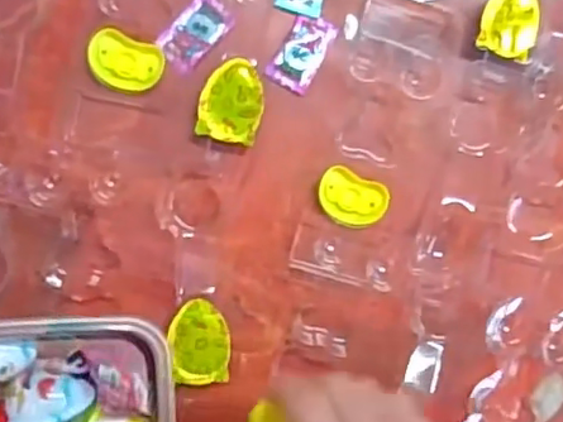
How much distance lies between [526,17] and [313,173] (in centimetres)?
17.9

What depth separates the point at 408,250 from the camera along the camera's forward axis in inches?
19.21

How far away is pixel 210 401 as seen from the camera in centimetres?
46.6

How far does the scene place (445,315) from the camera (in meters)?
0.481

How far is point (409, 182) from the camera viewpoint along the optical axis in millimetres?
494

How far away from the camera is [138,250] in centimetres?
46.5

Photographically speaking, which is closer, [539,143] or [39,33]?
[39,33]

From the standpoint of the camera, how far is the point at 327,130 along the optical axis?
488 mm

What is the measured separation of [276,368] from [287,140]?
0.151 metres

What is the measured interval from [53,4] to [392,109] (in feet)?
0.751

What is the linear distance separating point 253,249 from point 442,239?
12.7 cm

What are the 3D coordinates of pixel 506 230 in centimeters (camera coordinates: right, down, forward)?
(15.4, 1.3, 49.6)

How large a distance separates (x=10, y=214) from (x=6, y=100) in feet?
0.225

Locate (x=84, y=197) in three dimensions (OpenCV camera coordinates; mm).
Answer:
(-121, -8, 452)

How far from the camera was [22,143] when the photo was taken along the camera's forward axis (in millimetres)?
453

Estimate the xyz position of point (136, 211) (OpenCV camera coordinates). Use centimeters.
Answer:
(-9.2, 0.0, 46.6)

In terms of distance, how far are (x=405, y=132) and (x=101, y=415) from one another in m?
0.264

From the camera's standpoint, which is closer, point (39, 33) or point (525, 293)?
point (39, 33)

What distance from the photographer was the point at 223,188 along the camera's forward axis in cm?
48.4

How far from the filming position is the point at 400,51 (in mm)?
487
